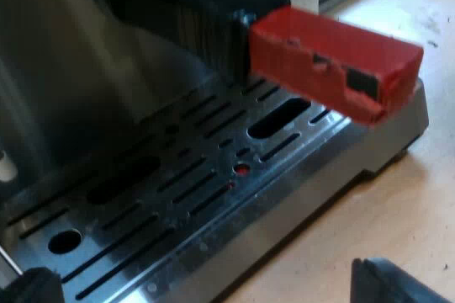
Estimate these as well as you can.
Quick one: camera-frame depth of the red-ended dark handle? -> approx. 0.135m
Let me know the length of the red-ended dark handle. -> approx. 0.049m
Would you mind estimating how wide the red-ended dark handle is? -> approx. 0.024m
